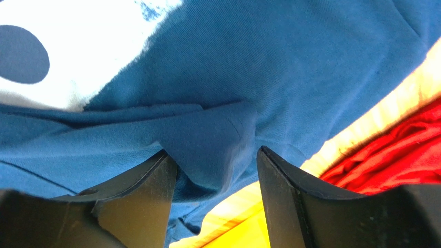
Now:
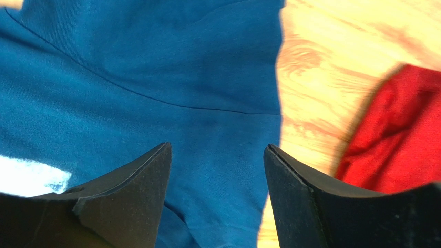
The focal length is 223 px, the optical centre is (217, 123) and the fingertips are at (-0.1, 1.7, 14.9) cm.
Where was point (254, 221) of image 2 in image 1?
[311, 147]
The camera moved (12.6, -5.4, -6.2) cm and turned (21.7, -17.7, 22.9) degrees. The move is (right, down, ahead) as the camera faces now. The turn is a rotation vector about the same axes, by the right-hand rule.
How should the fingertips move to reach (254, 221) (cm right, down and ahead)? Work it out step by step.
In image 1: (311, 147)
Lens distortion: small
Corrected for the turn = (311, 147) rotated by (-21.7, 17.7, -22.9) degrees = (445, 184)
Disparity in x = 445 − 254 = 191 px
Pixels from centre = 445 − 217 = 228 px
Depth = (focal length × move right − pixels from centre × move ahead) ÷ disparity = (223 × 12.6 − 228 × (-6.2)) ÷ 191 = (2809.8 − (-1413.6)) ÷ 191 = 4223.4 ÷ 191 = 22.1 cm
Right of the camera = (x − centre x) × depth ÷ focal length = (254 − 217) × 22.1 ÷ 223 = 3.7 cm
Down from the camera = (y − centre y) × depth ÷ focal length = (221 − 123) × 22.1 ÷ 223 = 9.7 cm
Offset = (right, down, depth) − fingertips = (3.7, 9.7, 22.1) − (-0.1, 1.7, 14.9) = (3.8, 8.0, 7.2) cm
Between the fingers? no
